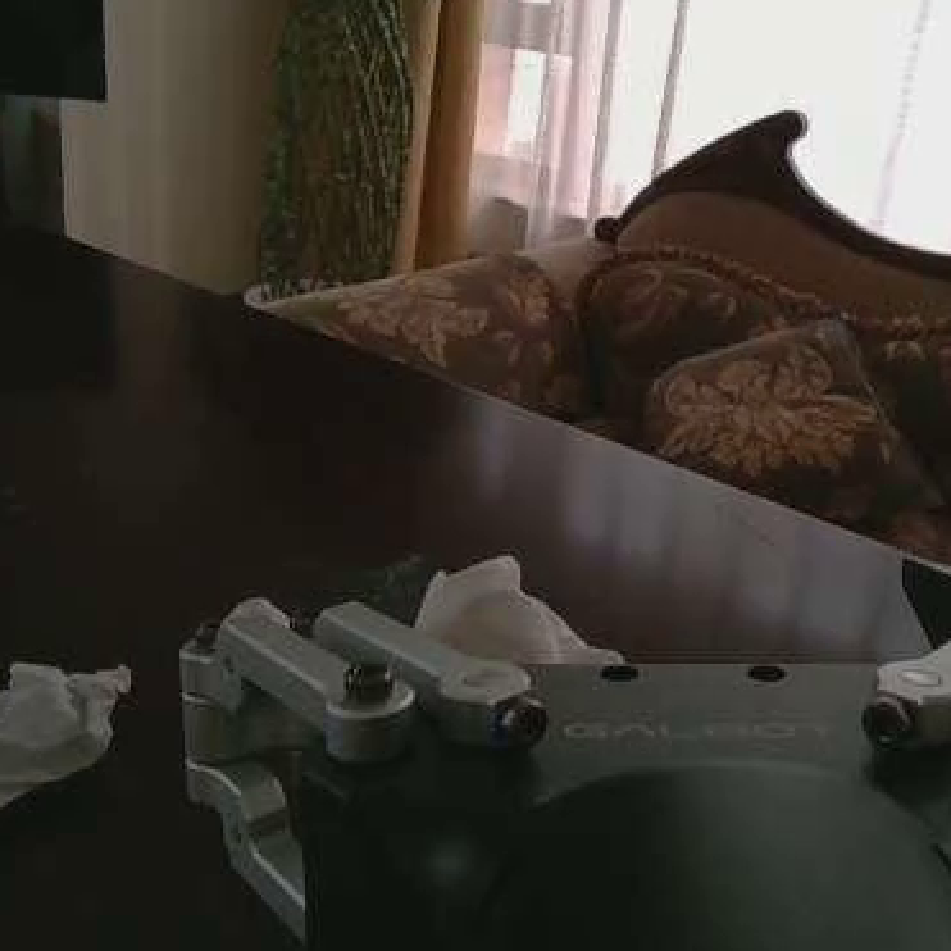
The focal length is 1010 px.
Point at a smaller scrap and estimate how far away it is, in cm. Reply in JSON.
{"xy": [29, 729], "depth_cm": 25.7}
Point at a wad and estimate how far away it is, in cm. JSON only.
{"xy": [490, 611], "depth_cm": 28.6}
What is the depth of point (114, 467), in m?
0.443
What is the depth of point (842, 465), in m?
1.232
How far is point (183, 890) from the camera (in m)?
0.244
